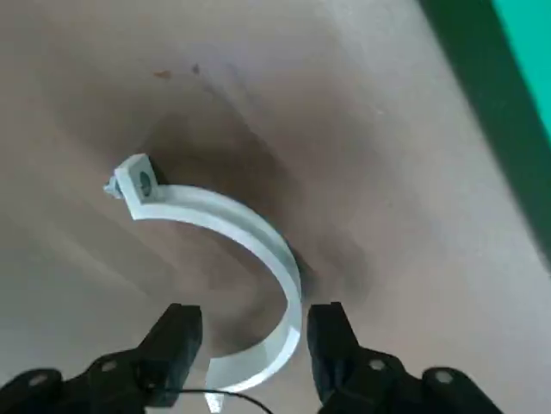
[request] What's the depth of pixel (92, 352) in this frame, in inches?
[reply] 7.8 inches
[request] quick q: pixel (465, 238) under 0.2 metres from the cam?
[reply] Yes
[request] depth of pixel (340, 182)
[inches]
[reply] 5.7 inches
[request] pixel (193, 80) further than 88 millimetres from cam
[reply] Yes
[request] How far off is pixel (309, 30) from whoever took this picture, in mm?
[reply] 118 millimetres
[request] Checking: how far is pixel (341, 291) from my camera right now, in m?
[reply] 0.173 metres
